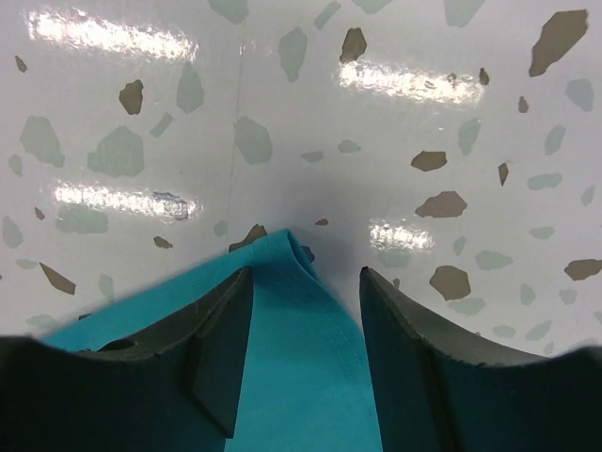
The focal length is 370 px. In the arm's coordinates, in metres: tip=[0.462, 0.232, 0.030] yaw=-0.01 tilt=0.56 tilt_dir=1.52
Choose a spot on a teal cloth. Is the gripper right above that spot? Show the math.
Teal cloth: at (306, 397)
Where the gripper would land: (304, 266)
Error right in the image ≈ 0.002 m
Error up in the image ≈ -0.077 m
Image right, in the arm's axes = (cos(yaw), sin(yaw)) = (cos(-0.01), sin(-0.01)) = (1.000, -0.010)
Image up, in the arm's axes = (-sin(yaw), cos(yaw)) = (0.010, 1.000)
Move = error right * image right + error up * image up = 0.002 * (1.000, -0.010) + (-0.077) * (0.010, 1.000) = (0.001, -0.077) m
Target = tip + move = (0.462, 0.232) + (0.001, -0.077) = (0.463, 0.155) m
Length of the move = sqrt(0.001^2 + (-0.077)^2) = 0.077 m
Lined up (within 0.02 m)? 0.077 >= 0.02, so no
